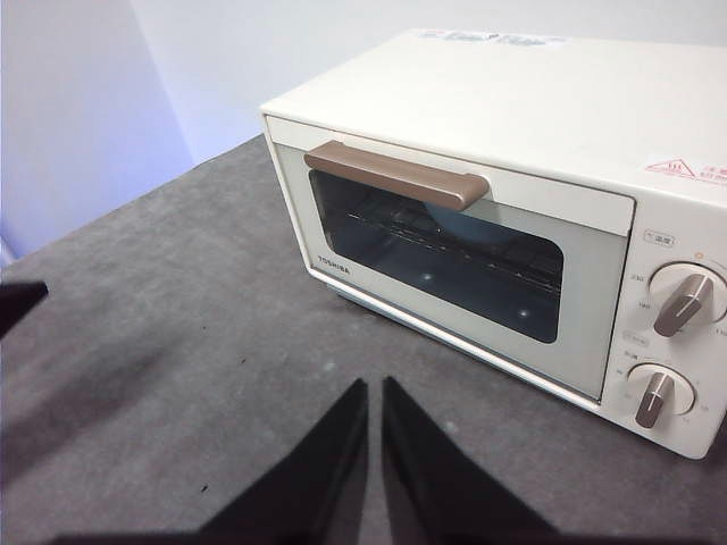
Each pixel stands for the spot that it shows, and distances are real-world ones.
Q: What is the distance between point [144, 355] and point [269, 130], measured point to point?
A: Approx. 25.6 centimeters.
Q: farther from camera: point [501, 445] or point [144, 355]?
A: Point [144, 355].
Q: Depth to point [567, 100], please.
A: Approx. 32.7 centimeters.
